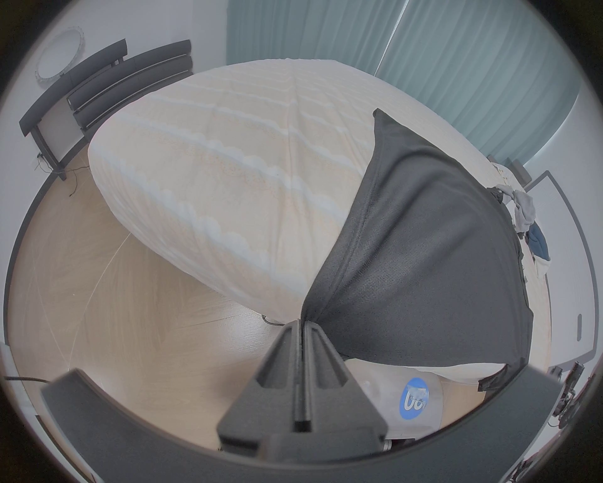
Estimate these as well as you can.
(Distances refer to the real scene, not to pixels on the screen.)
Input: Tell me how far it is between point 383,141 and point 393,205. No need to be exact.
Output: 136 mm
Input: Between point 232,132 and point 269,174, how far is it? No need to be exact.
Output: 85 mm
Input: how far between point 423,225 and point 201,113
No need to be exact.
Output: 322 mm
Input: How much distance separates the camera from point 393,205? No need to be exact.
Output: 144 mm
